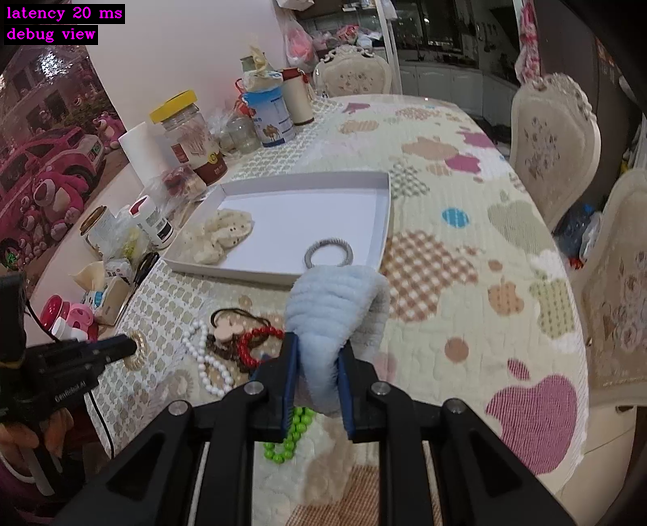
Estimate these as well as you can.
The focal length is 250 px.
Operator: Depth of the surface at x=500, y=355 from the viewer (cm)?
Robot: 18.4
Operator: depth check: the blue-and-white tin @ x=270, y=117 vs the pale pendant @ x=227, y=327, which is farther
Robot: blue-and-white tin
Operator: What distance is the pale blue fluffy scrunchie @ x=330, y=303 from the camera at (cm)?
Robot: 11.4
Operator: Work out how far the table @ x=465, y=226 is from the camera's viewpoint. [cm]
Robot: 29.0
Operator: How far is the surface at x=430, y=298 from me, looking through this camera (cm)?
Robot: 24.4
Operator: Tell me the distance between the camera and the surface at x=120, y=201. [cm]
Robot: 44.9
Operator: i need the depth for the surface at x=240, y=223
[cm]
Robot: 37.4
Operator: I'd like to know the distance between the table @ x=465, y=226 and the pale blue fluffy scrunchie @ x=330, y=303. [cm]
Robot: 28.0
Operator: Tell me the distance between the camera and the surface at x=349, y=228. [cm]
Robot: 33.3
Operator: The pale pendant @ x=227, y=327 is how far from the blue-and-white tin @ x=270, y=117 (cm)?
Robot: 53.9
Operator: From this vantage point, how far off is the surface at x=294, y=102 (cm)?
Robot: 59.8
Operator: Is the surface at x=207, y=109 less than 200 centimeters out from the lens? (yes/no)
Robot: Yes.
